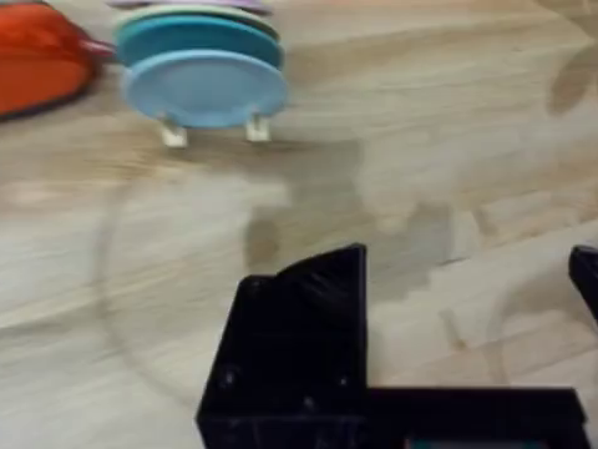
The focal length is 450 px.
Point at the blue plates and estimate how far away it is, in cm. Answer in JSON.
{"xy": [203, 69], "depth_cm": 30.1}
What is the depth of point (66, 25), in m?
0.311
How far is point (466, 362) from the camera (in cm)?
45.5
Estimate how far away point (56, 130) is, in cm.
37.0
